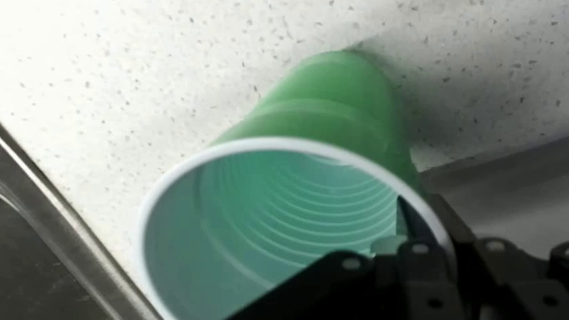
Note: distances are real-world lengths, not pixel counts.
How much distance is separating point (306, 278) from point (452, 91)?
0.529 ft

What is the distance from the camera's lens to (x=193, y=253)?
0.562 ft

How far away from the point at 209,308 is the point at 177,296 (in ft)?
0.045

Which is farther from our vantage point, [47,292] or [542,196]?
[47,292]

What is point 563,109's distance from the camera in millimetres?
227

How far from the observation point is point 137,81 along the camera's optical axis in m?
0.290

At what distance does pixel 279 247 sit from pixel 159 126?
0.135 m

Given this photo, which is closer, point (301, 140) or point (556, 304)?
point (556, 304)

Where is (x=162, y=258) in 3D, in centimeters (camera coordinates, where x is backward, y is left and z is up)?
(-15.8, 3.8, -3.1)

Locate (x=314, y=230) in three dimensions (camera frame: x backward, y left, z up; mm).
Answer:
(-210, -13, -30)

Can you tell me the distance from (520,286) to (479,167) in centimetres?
16.5

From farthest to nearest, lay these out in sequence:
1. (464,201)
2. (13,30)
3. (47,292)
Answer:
(47,292) → (13,30) → (464,201)

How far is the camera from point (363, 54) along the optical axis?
0.802 ft

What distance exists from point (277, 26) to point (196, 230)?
0.122m

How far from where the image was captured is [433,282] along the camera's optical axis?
0.328 ft

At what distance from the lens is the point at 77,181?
0.339 meters

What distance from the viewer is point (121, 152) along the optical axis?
1.044 ft

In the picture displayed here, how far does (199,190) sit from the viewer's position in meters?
0.175

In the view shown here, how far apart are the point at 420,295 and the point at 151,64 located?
0.741ft

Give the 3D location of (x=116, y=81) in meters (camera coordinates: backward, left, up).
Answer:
(-0.294, 0.095, 0.045)

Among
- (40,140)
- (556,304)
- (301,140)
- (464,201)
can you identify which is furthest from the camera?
(40,140)

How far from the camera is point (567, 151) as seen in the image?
0.761ft
